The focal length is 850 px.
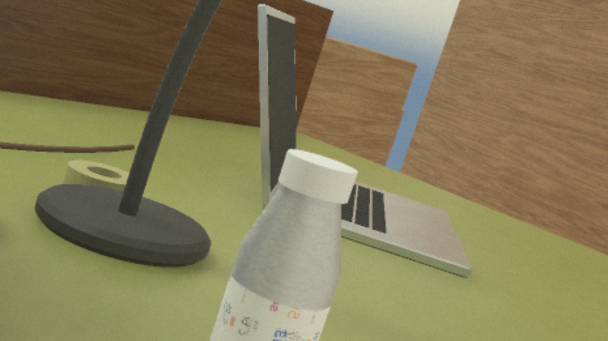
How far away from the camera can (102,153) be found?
92.3 cm

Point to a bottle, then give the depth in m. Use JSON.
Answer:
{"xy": [268, 325], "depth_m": 0.342}

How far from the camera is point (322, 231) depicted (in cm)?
34.4

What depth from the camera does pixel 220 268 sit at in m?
0.650

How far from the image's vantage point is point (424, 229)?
101.5cm

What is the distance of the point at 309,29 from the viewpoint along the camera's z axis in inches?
64.09

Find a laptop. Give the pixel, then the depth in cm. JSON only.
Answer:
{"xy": [366, 204], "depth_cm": 105.2}

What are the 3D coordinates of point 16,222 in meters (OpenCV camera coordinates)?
(-0.208, 0.038, 0.599)

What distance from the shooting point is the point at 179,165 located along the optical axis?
3.261 ft

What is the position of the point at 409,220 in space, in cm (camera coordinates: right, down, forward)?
(12.7, 6.0, 104.5)

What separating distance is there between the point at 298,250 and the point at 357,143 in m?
1.724

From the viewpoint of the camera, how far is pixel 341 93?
6.334ft

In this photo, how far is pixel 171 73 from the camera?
62.2 centimetres
